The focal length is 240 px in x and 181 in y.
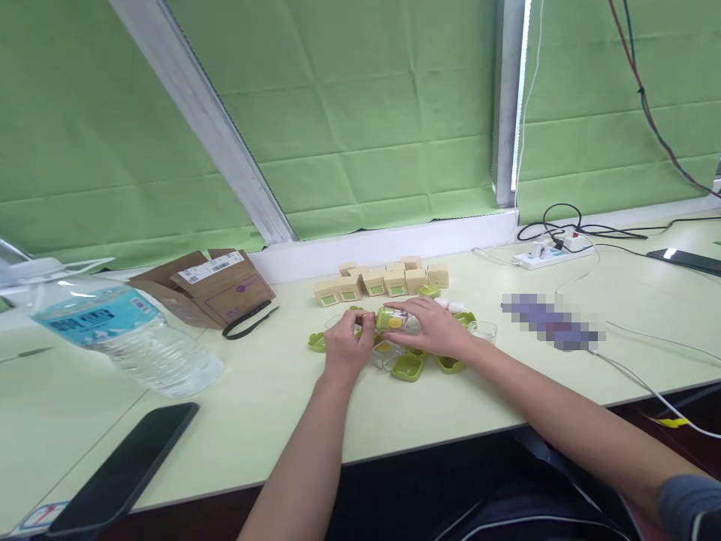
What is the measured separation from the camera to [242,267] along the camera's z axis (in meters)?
0.678

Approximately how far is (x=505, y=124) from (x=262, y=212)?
30.21 inches

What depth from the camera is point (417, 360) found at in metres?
0.378

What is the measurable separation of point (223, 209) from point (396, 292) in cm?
63.0

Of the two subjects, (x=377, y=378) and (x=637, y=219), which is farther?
(x=637, y=219)

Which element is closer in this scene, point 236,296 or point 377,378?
point 377,378

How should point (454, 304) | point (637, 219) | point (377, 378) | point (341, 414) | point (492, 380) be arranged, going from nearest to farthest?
point (492, 380) < point (341, 414) < point (377, 378) < point (454, 304) < point (637, 219)

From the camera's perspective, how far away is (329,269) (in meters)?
0.818

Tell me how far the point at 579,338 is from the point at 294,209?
2.769ft

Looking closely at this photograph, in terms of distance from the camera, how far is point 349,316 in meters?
0.360

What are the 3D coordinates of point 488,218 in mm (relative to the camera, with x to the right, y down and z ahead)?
(424, -229, 733)

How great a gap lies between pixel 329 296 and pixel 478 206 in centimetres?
60.5

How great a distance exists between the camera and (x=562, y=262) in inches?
22.47

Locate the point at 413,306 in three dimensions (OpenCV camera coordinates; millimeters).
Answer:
(81, 73, 356)

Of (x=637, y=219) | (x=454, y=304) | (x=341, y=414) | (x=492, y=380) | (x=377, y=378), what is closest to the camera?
(x=492, y=380)

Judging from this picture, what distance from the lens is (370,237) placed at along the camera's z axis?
2.560 feet

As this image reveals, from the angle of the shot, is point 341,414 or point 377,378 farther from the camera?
point 377,378

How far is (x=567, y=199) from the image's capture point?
0.659 meters

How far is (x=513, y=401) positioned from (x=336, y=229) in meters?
0.768

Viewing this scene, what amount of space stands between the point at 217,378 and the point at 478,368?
45.7 cm

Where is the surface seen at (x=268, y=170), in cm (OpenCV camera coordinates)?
(-25.2, -37.7, 74.3)

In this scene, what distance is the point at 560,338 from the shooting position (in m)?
0.363

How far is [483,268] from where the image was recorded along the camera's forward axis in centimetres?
63.8
